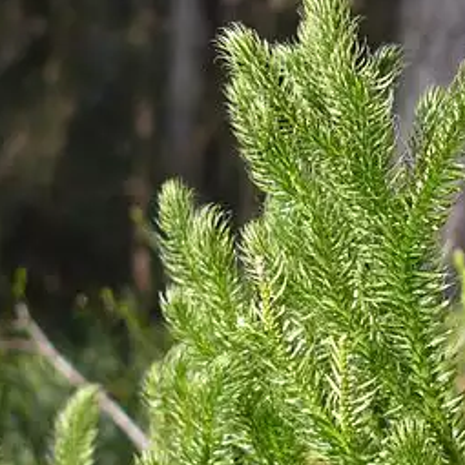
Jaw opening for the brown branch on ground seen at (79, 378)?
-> 0.004 metres
